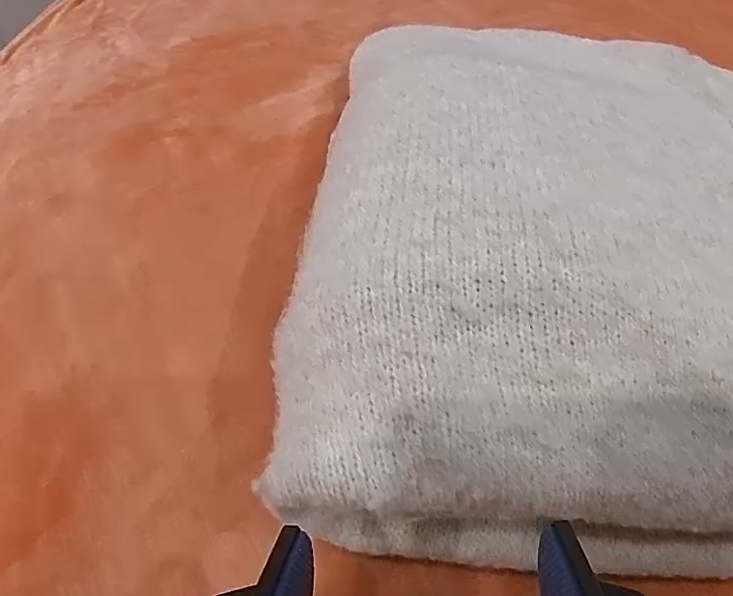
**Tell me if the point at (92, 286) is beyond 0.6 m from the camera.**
No.

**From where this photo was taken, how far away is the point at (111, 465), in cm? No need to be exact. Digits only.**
20

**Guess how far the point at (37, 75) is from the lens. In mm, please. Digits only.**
404

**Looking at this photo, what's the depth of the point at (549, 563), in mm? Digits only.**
103

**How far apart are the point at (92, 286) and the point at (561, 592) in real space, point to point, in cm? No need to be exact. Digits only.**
24

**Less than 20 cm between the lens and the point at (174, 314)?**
No.

